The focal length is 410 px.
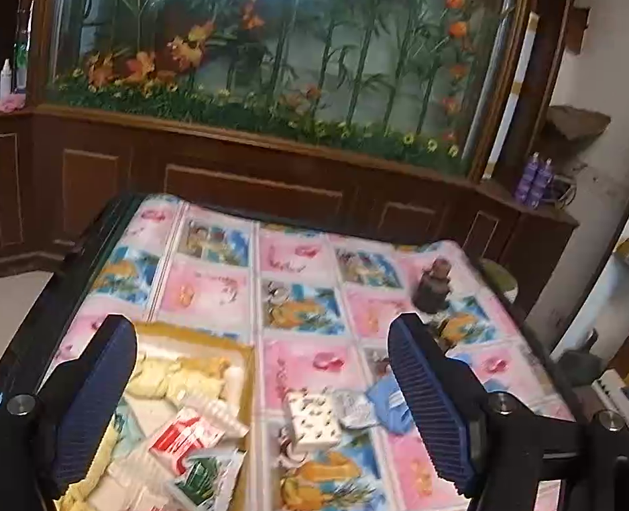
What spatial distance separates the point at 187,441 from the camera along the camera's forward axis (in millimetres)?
350

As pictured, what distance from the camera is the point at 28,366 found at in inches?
15.75

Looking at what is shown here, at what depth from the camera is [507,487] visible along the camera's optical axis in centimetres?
5.9

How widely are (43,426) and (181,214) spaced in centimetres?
76.2

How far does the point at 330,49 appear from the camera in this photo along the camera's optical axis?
140.0 centimetres

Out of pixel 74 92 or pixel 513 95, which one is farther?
pixel 513 95

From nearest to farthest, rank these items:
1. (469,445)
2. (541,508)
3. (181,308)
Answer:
(469,445) → (541,508) → (181,308)

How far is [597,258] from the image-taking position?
5.278 ft

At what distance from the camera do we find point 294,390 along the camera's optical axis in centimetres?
51.8

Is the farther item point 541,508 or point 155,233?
point 155,233

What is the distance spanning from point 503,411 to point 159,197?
0.818 metres

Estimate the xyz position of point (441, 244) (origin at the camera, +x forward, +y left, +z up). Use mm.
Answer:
(962, -305, 22)

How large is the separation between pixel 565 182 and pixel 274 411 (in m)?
1.824

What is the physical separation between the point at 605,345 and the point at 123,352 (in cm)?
190.5

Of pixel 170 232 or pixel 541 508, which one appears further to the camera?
pixel 170 232

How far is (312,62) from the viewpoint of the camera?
141.9 cm

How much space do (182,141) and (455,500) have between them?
1.365 meters

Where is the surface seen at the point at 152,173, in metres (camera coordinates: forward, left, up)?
(1.435, 0.600, 0.301)

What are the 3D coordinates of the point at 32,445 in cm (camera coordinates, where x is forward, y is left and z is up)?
(6.0, 5.2, -3.9)

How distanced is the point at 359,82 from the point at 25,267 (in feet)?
5.272

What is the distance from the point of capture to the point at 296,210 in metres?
1.615

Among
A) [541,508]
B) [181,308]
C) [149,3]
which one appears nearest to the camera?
[541,508]

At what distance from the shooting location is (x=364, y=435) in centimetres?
48.1
